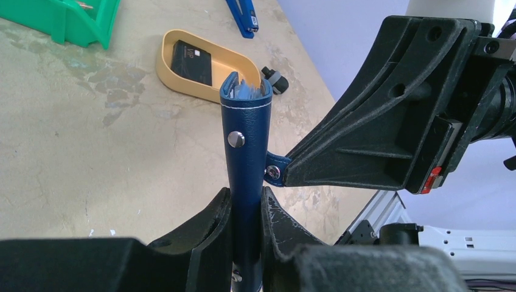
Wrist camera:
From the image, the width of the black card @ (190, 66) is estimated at 66 mm.
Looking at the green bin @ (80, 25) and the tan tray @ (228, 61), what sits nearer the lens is the green bin.
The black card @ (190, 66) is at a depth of 439 mm.
